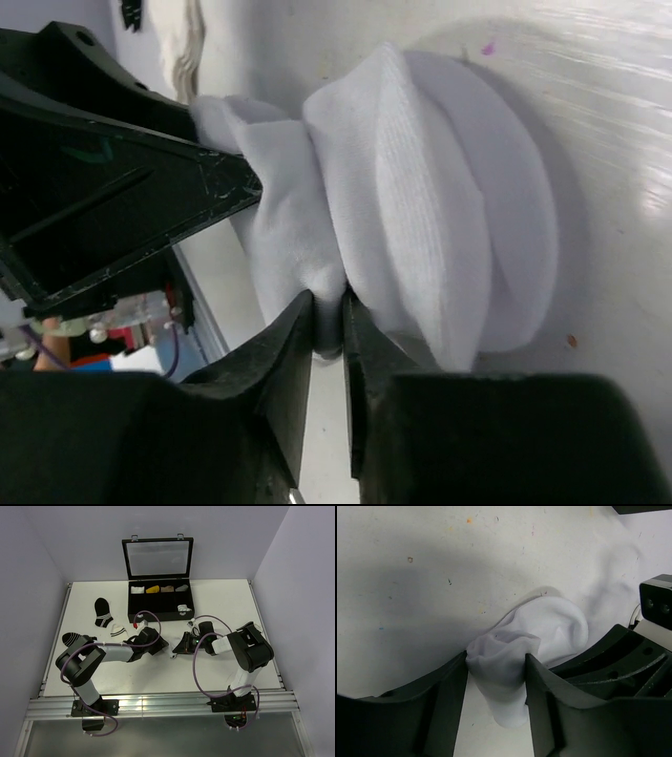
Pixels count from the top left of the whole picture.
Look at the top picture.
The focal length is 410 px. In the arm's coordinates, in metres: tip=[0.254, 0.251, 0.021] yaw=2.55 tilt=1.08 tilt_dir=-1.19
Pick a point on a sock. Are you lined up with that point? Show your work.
Sock: at (451, 199)
Where the gripper would land if lowered vertically: (361, 292)
Gap right in the picture ≈ 0.053 m
Gap up in the picture ≈ 0.047 m
Picture right, in the arm's axes = (cos(yaw), sin(yaw)) = (cos(2.55), sin(2.55)) = (-0.830, 0.558)
Picture up, in the arm's axes = (-sin(yaw), cos(yaw)) = (-0.558, -0.830)
Move = gap right × picture right + gap up × picture up = 0.053 × (-0.830, 0.558) + 0.047 × (-0.558, -0.830) = (-0.070, -0.009) m
New position = tip + move = (0.254, 0.251) + (-0.070, -0.009) = (0.184, 0.242) m
Length of the move = √((-0.070)² + (-0.009)²) = 0.071 m
Lined up (within 0.02 m)? 0.071 ≥ 0.02, so no
